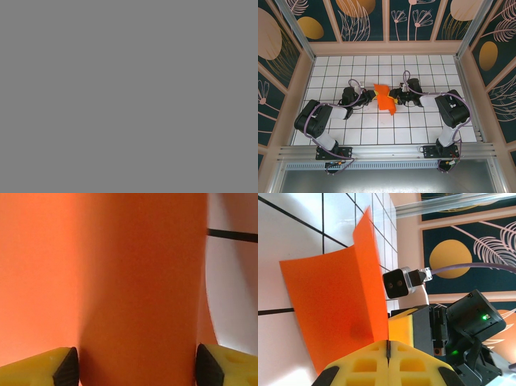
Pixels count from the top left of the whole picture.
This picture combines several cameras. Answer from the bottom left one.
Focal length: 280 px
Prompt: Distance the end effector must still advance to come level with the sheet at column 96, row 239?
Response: 1.1 cm

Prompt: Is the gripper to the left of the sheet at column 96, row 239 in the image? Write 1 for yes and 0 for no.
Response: 0

